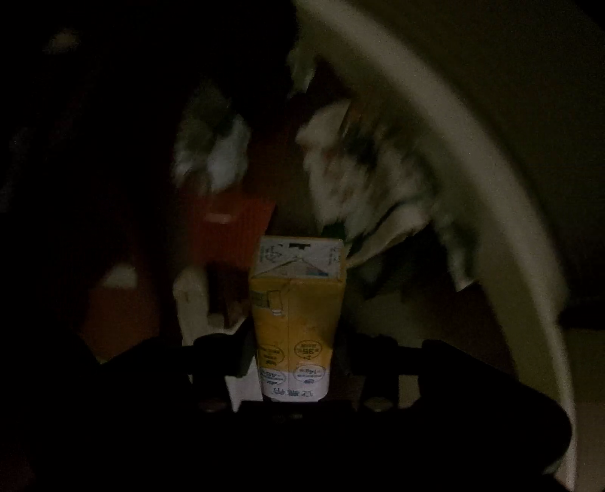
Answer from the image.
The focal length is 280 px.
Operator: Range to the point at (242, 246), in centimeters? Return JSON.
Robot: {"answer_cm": 30.5}
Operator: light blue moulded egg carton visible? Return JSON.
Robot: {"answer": false}
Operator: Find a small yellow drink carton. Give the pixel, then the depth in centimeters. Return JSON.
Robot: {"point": [295, 302], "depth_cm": 10.4}
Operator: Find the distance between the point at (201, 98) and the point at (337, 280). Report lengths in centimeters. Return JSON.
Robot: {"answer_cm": 37.1}
